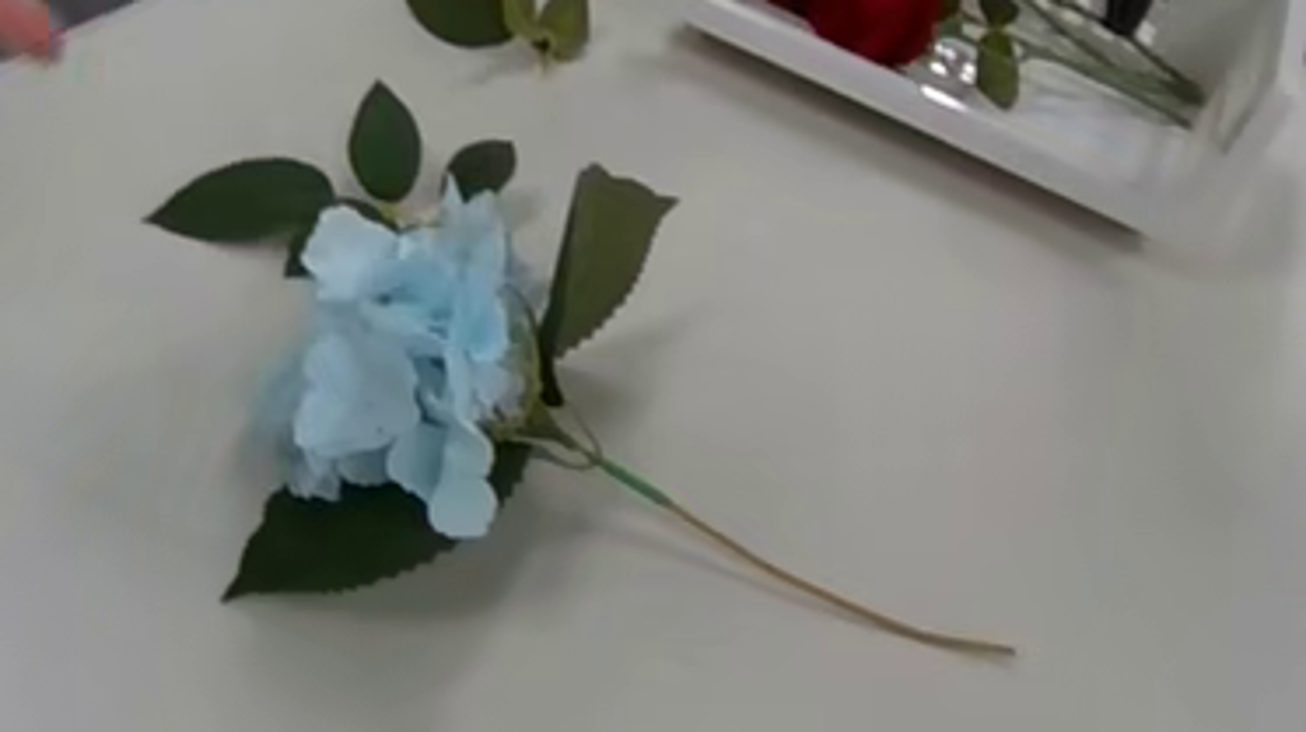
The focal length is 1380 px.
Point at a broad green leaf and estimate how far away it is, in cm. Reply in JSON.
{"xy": [243, 204], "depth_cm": 57.5}
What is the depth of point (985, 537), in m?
0.562
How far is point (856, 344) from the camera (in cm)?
64.1
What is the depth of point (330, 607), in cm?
44.7
